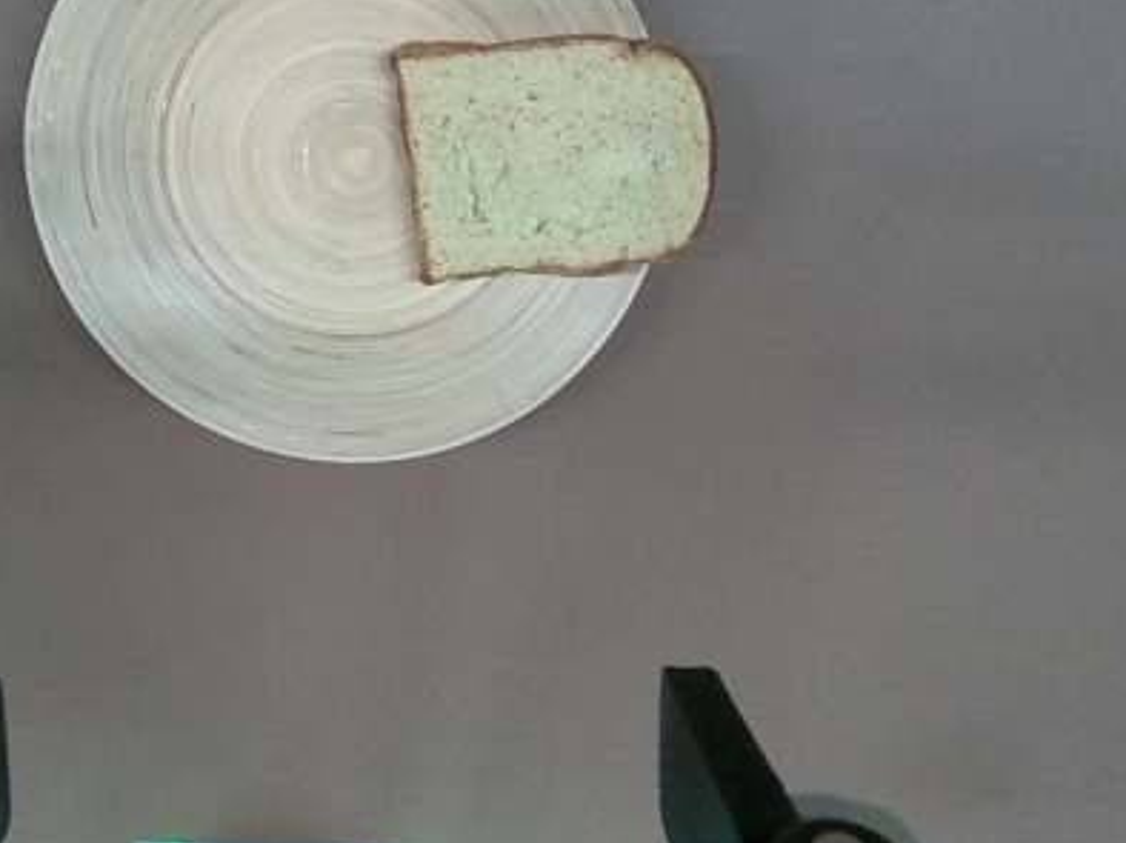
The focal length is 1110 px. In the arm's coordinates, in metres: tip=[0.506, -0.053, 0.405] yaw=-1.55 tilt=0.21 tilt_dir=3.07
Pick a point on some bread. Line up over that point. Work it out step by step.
Bread: at (561, 155)
Spot straight below the gripper: (402, 163)
Offset right in the picture ~ 0.074 m
Offset up in the picture ~ 0.009 m
Picture right, in the arm's axes = (cos(yaw), sin(yaw)) = (cos(-1.55), sin(-1.55)) = (0.021, -1.000)
Picture up, in the arm's axes = (-sin(yaw), cos(yaw)) = (1.000, 0.021)
Move = offset right * picture right + offset up * picture up = 0.074 * (0.021, -1.000) + 0.009 * (1.000, 0.021) = (0.011, -0.074) m
Target = tip + move = (0.506, -0.053) + (0.011, -0.074) = (0.517, -0.127) m
Length of the move = sqrt(0.011**2 + (-0.074)**2) = 0.075 m
Already lined up (within 0.02 m)? 0.075 >= 0.02, so no
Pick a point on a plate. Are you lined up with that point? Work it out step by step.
Plate: at (212, 112)
Spot straight below the gripper: (402, 163)
Offset right in the picture ~ -0.092 m
Offset up in the picture ~ 0.028 m
Picture right, in the arm's axes = (cos(yaw), sin(yaw)) = (cos(-1.55), sin(-1.55)) = (0.021, -1.000)
Picture up, in the arm's axes = (-sin(yaw), cos(yaw)) = (1.000, 0.021)
Move = offset right * picture right + offset up * picture up = -0.092 * (0.021, -1.000) + 0.028 * (1.000, 0.021) = (0.026, 0.093) m
Target = tip + move = (0.506, -0.053) + (0.026, 0.093) = (0.532, 0.040) m
Length of the move = sqrt(0.026**2 + 0.093**2) = 0.097 m
Lined up (within 0.02 m)? 0.097 >= 0.02, so no
